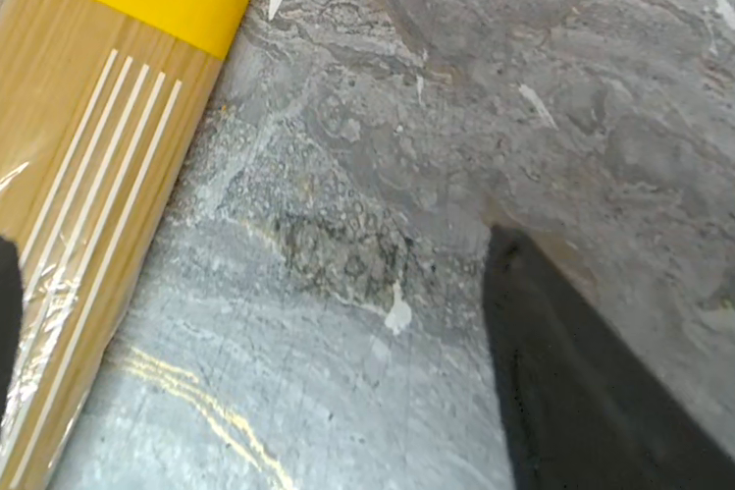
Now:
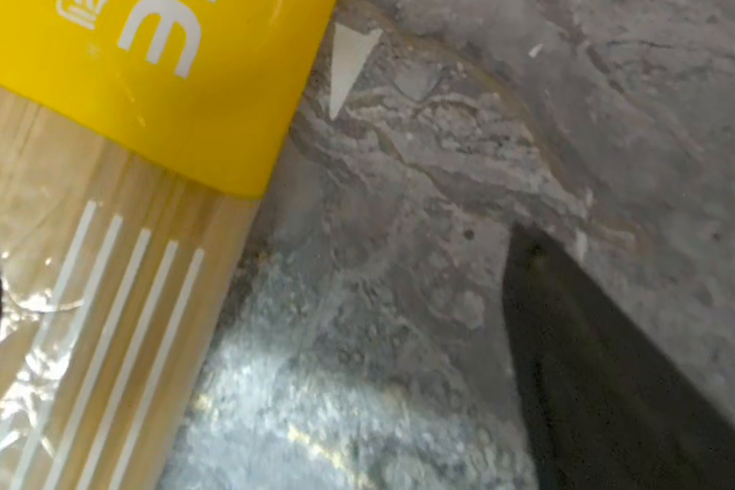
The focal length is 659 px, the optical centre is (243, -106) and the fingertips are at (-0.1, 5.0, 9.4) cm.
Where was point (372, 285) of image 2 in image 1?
[291, 120]
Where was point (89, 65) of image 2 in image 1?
out of view
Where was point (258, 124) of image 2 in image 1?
[219, 7]
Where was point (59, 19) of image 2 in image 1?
out of view
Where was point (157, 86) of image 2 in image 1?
out of view
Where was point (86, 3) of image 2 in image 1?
out of view
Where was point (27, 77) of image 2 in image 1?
out of view
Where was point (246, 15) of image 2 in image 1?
out of view
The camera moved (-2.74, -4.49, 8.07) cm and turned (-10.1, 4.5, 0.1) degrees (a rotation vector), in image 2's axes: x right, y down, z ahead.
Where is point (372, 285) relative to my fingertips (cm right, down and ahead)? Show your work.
Match in image 1: (291, 120)
Lens distortion: small
With the camera's turn undone = (291, 120) rotated by (10.1, -4.5, -0.1) degrees = (238, -4)
Parallax in y = -4 - 285 = -289 px
Pixels from centre = -4 - (-106) = 102 px
Depth = (focal length · move down - pixels from centre · move ahead) / parallax = (659 · (-4.49) - 102 · 8.07) / (-289) = (-2958.91 - 823.14) / (-289) = -3782.05 / (-289) = 13.1 cm
Right of the camera ≈ 2.6 cm
Down from the camera ≈ 7.3 cm
From the fingertips = (right, down, depth) - fingertips = (2.6, 7.3, 13.1) - (-0.1, 5.0, 9.4) = (2.7, 2.3, 3.7) cm
Is that point where the fingertips would close? no
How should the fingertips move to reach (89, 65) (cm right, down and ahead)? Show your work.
Match in image 1: out of view, so can't triangulate
Estimated depth ≈ 12.9 cm
Right of the camera ≈ -3.0 cm
Down from the camera ≈ 3.1 cm
From the fingertips = (right, down, depth) - fingertips = (-3.0, 3.1, 12.9) - (-0.1, 5.0, 9.4) = (-2.9, -1.9, 3.5) cm
Is that point where the fingertips would close? no
